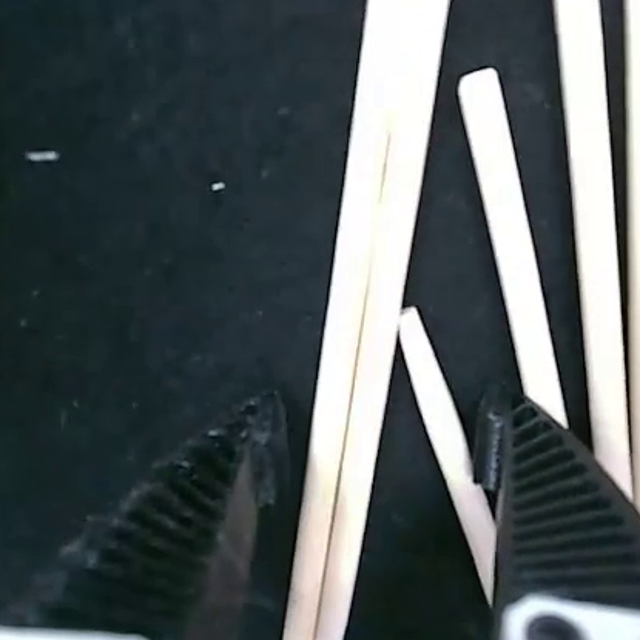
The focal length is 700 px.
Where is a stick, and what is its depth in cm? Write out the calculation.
Pixel: (480, 91)
Opposite edges: (476, 72), (549, 413)
Size in pixels = √((549 - 476)² + (413 - 72)²) = 349 px
True size ≈ 5.5 cm
Depth = focal length · true size / size in pixels = 700 · 5.5 / 349 = 11.0 cm
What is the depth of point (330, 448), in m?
0.12
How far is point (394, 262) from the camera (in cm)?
10.9
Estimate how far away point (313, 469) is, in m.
0.12
